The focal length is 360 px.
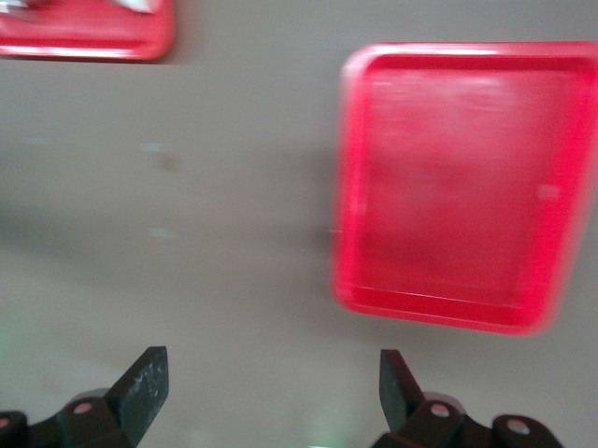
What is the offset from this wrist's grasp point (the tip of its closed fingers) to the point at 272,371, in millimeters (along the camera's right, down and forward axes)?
(-37, 182, 435)

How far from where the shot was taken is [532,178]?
0.416m

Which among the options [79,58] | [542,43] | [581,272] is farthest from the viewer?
[79,58]

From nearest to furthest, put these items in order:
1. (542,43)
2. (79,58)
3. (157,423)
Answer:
(542,43)
(79,58)
(157,423)

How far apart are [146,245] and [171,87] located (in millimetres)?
248

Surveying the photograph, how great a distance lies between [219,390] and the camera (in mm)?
642

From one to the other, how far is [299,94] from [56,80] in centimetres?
36.2

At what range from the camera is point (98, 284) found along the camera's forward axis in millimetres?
626

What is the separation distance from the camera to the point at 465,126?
41.5 centimetres

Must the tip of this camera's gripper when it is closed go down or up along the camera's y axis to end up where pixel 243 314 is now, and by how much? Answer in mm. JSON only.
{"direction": "down", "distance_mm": 81}

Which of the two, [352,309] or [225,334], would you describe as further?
[225,334]

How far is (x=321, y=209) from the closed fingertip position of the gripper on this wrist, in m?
0.338

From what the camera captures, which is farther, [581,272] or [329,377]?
[329,377]

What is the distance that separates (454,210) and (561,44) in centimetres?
19.8

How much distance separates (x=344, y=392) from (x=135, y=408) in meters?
0.519

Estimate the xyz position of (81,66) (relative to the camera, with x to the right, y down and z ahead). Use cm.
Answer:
(-30.8, -22.3, 50.2)

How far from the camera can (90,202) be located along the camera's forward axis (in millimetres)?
574

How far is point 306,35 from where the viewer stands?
0.424 metres

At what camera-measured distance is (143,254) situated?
1.912 ft

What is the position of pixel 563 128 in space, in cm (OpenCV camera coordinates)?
(28.8, -10.7, 39.2)

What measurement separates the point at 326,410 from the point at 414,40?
1.834ft

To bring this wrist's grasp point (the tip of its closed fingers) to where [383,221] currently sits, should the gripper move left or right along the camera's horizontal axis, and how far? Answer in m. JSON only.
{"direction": "right", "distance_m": 0.118}

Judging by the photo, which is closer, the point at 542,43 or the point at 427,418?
the point at 427,418

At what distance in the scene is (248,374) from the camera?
615mm

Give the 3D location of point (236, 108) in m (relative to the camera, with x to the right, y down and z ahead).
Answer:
(-0.084, -0.153, 0.471)

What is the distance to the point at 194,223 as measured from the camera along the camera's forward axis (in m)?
0.542

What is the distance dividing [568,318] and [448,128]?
11.55 inches
